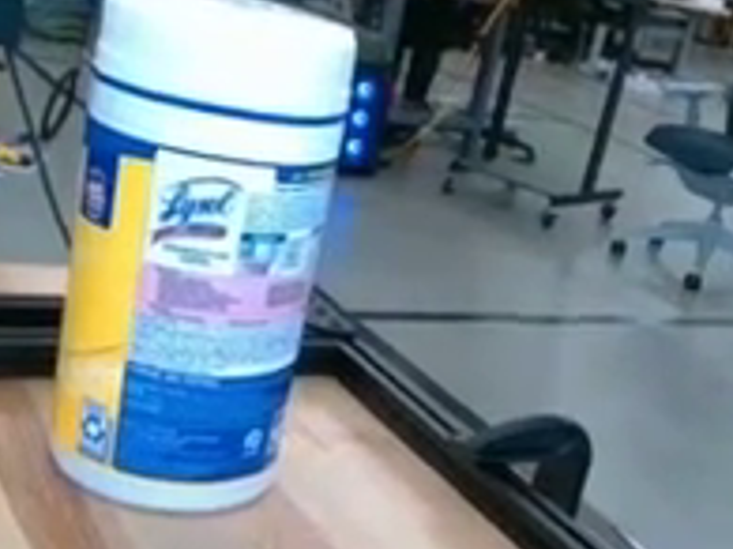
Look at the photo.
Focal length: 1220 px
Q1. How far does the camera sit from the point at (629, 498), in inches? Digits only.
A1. 109.6

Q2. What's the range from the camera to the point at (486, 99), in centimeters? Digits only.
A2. 559.3

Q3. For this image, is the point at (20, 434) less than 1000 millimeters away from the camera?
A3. Yes

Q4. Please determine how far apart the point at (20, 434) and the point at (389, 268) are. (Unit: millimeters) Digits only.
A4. 3504

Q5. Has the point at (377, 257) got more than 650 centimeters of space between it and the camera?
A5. No

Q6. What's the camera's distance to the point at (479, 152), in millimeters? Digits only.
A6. 5667

